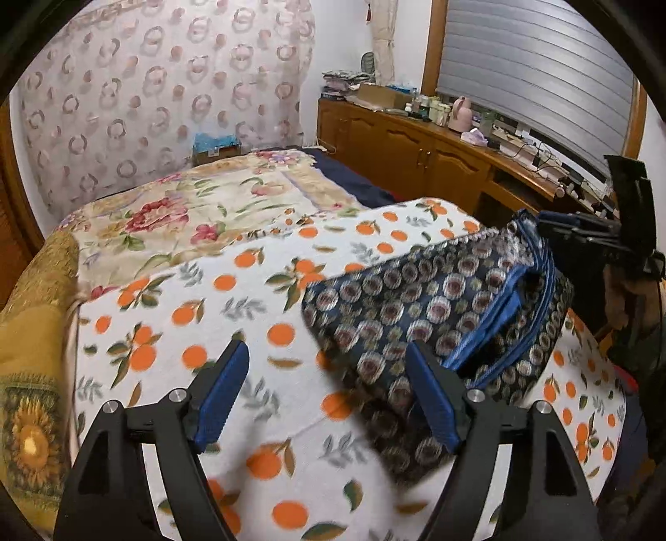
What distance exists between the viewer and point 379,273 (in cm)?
19.9

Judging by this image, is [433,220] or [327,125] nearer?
[433,220]

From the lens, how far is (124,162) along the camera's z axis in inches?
45.65

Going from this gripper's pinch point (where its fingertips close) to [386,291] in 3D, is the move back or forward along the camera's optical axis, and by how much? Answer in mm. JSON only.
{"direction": "forward", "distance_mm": 59}

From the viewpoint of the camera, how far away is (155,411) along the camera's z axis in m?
0.061

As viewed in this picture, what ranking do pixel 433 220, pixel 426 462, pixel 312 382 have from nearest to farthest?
pixel 426 462 < pixel 312 382 < pixel 433 220

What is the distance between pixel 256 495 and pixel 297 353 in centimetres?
10.3

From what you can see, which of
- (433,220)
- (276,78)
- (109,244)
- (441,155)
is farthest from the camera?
(276,78)

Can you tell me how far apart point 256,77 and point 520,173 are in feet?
5.548

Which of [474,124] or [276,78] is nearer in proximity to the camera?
[474,124]

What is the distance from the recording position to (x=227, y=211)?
2.519 feet

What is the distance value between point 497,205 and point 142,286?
4.478 feet

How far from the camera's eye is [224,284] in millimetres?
211

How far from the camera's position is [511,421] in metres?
0.057

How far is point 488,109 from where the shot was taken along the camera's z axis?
3.486 feet

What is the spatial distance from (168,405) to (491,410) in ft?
0.339

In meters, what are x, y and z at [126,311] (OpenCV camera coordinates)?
(-0.181, 0.028, 0.180)

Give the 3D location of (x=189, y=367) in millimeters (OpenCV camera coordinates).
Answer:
(-97, 62, 157)

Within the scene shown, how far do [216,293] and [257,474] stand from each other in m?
0.146

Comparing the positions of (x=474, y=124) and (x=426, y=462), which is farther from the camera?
(x=474, y=124)

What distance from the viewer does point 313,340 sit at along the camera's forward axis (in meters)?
0.182

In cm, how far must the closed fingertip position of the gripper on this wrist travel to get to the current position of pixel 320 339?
5.0

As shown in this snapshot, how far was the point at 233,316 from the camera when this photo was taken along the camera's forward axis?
7.51 inches

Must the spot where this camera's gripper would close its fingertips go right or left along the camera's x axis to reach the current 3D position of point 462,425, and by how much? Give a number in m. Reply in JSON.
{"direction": "right", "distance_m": 0.041}

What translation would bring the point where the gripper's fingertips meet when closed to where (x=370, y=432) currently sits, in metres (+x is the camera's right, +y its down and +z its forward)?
(0.028, 0.060, 0.008)

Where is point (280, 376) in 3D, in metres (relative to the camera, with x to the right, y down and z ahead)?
(-0.031, 0.064, 0.163)

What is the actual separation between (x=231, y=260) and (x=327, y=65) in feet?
6.693
